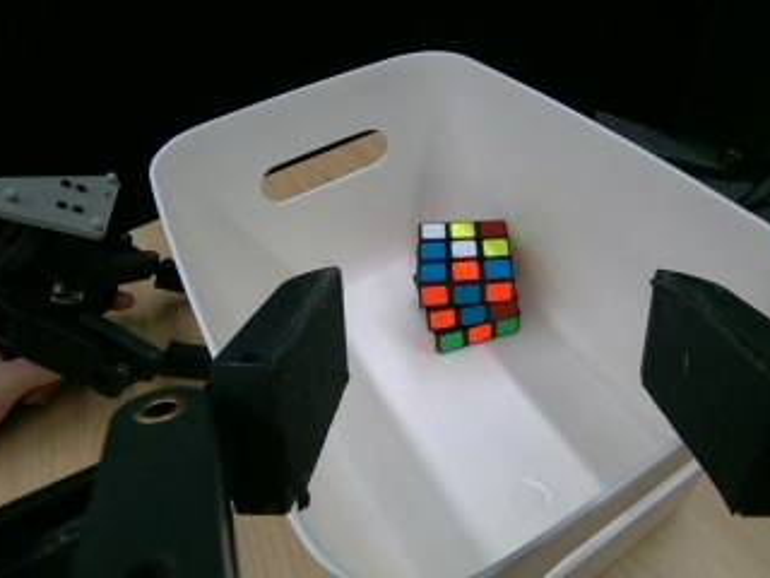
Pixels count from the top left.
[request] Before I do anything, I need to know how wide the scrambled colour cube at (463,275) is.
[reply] About 2.2 in
